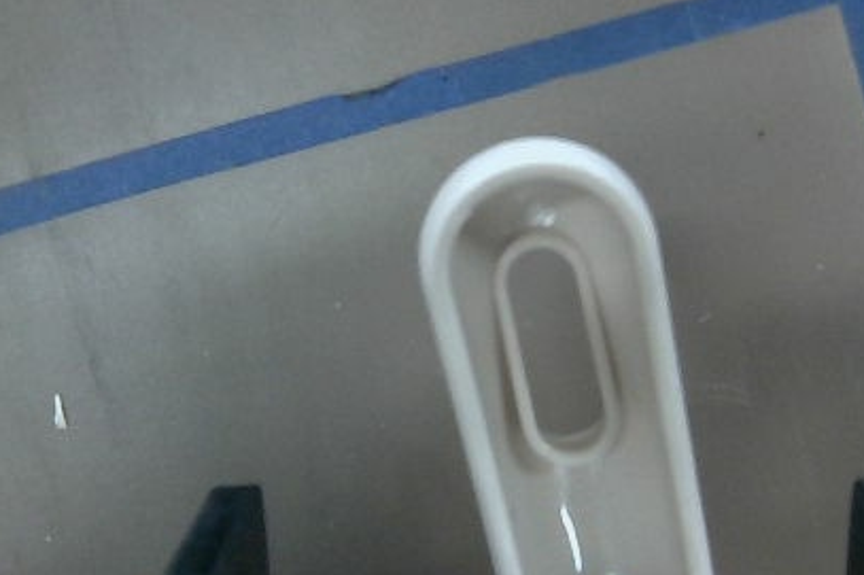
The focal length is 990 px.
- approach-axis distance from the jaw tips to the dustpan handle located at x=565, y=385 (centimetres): 6.5
